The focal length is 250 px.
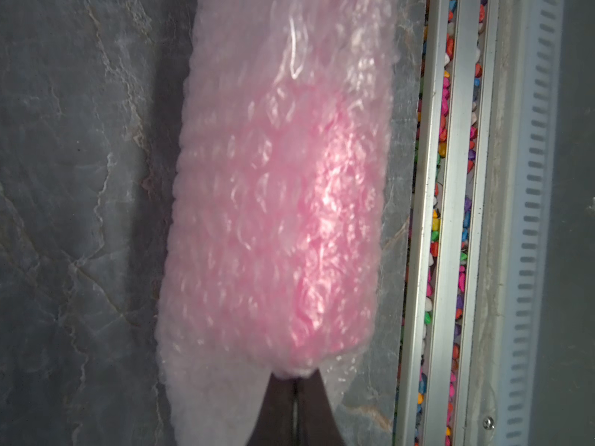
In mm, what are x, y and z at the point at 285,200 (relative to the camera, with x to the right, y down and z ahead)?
(-4, -6, 75)

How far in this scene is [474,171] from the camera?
0.686 ft

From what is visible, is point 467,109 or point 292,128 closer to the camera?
point 292,128

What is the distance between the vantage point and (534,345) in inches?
8.95

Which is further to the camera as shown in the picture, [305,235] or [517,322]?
[517,322]

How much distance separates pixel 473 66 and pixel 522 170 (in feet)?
0.298

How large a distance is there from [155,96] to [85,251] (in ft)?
0.286

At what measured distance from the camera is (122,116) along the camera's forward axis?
5.18 inches

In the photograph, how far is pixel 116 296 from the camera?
0.441ft

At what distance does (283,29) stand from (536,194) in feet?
0.849

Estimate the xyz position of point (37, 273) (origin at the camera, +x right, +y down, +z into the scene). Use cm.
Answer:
(-13.3, 2.4, 12.4)

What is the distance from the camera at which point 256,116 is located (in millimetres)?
77

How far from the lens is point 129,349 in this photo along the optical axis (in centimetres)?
13.7

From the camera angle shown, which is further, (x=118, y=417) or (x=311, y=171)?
(x=118, y=417)

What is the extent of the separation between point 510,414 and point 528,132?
22.6 cm

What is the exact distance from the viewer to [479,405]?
8.36 inches

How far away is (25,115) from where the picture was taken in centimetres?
12.0
